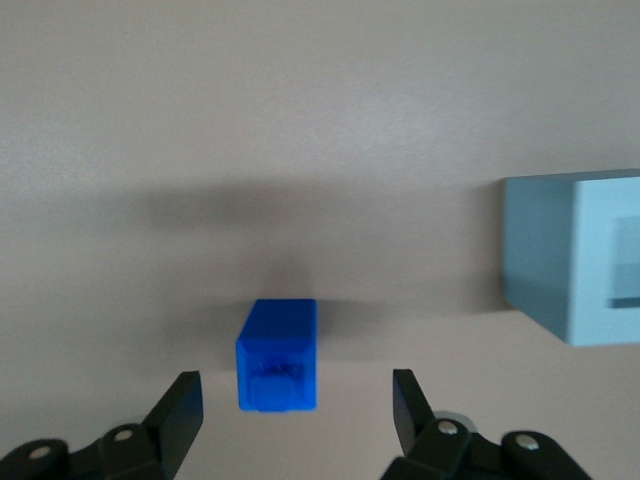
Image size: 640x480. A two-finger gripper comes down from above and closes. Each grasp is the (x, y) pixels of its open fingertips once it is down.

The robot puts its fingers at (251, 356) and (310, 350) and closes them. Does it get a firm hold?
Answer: No

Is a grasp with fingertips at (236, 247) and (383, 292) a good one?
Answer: No

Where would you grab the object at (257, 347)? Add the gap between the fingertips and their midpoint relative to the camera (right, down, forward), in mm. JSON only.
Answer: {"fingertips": [[226, 353], [334, 353]], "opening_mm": 63, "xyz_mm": [-26, 66, 223]}

